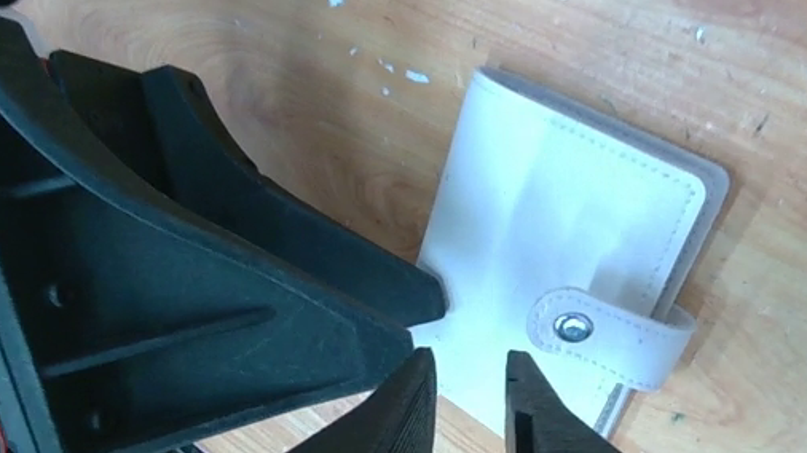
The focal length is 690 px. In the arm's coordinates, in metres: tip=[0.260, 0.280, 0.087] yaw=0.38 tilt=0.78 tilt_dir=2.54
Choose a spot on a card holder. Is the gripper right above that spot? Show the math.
Card holder: pixel (578, 204)
Going straight down, the gripper lands at: (560, 313)
Gap right in the image ≈ 0.003 m
Gap up in the image ≈ 0.030 m
Image right, in the arm's axes = (cos(yaw), sin(yaw)) = (cos(0.38), sin(0.38)) = (0.929, 0.371)
Image up, in the arm's axes = (-sin(yaw), cos(yaw)) = (-0.371, 0.929)
Move = gap right * image right + gap up * image up = 0.003 * (0.929, 0.371) + 0.030 * (-0.371, 0.929) = (-0.008, 0.029) m
Goal = tip + move = (0.260, 0.280) + (-0.008, 0.029) = (0.252, 0.309) m
Distance to move = sqrt((-0.008)^2 + 0.029^2) = 0.030 m
Lined up (within 0.02 m)? 0.030 >= 0.02, so no
